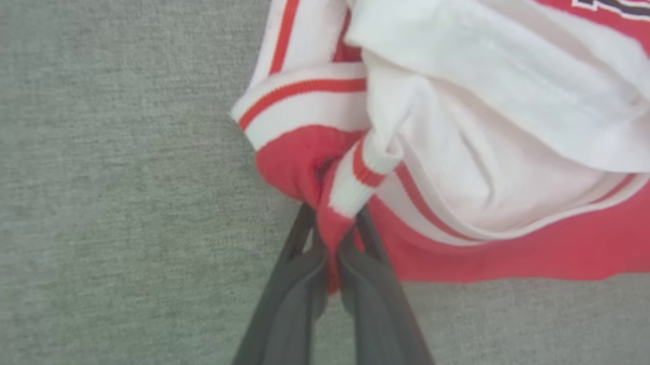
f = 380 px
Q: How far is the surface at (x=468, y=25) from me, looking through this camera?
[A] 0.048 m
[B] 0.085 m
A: B
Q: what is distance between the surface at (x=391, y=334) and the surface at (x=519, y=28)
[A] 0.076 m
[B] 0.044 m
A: A
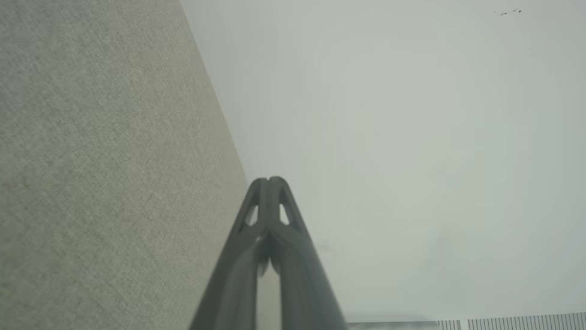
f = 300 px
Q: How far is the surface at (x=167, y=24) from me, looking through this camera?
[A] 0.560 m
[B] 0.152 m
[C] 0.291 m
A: C
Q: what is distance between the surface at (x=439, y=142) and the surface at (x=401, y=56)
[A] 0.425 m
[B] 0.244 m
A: B
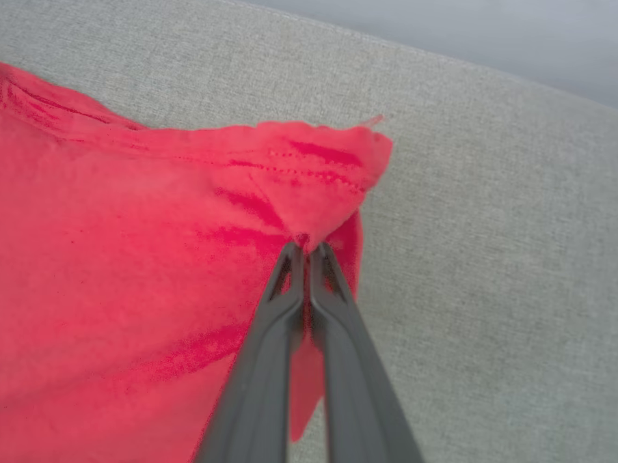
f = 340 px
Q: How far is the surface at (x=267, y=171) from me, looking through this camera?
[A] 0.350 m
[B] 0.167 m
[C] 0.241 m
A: B
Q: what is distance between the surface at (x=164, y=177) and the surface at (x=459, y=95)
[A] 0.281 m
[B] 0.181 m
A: B
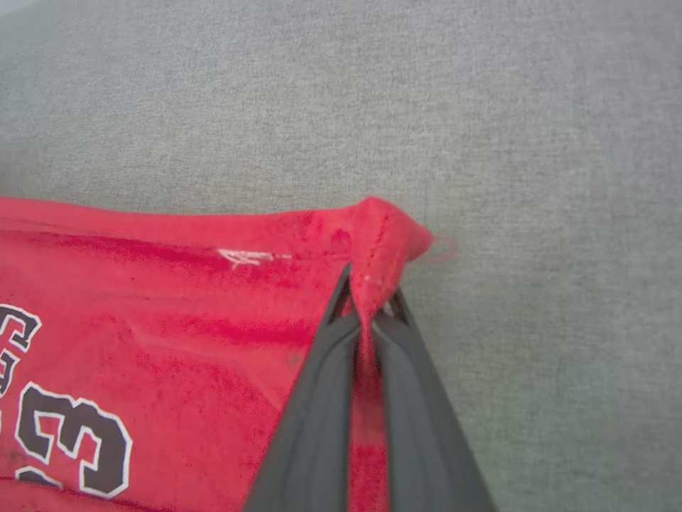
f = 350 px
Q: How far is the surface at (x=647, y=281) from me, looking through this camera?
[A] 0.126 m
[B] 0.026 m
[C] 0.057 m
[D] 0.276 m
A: A
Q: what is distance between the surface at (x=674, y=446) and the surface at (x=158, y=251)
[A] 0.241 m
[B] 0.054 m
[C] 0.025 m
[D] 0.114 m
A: A
